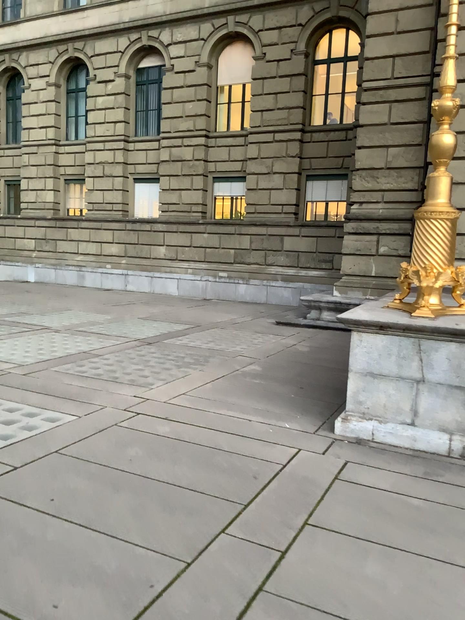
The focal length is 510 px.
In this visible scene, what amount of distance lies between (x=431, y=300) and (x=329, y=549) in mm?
2614

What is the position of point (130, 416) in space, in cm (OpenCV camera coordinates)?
(-96, 109, 492)

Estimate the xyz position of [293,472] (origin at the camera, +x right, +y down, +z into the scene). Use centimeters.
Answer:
(47, 130, 396)

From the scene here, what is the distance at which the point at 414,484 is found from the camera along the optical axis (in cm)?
385

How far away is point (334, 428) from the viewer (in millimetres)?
4855

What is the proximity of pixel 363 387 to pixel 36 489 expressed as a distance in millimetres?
2931

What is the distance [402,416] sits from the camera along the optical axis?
4688mm

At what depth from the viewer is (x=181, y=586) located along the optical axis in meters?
2.55

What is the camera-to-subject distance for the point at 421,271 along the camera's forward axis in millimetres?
4809

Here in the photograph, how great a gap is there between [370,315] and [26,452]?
10.4 feet

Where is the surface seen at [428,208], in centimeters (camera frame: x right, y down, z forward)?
(185, -89, 482)

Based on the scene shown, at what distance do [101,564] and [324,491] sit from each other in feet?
5.45

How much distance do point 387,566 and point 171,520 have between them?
4.16ft

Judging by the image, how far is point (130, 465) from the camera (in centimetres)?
390

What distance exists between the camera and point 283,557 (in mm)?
2848

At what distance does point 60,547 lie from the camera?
2.81m

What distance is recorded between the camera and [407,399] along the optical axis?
4652 millimetres
